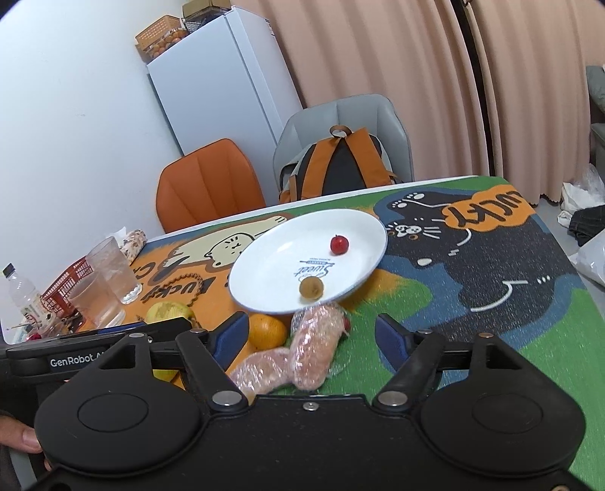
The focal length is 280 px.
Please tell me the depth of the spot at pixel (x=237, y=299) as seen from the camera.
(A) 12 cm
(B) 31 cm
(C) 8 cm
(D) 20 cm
(B) 31 cm
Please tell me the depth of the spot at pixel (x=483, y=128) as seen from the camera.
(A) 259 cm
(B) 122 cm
(B) 122 cm
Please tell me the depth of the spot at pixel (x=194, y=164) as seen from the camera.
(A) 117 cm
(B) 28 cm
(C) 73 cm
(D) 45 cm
(A) 117 cm
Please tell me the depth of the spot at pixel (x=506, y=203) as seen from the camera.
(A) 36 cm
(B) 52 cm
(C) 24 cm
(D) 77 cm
(A) 36 cm
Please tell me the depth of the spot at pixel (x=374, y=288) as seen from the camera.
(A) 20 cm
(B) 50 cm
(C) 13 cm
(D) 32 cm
(D) 32 cm
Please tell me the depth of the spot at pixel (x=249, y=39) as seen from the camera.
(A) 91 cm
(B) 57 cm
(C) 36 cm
(A) 91 cm
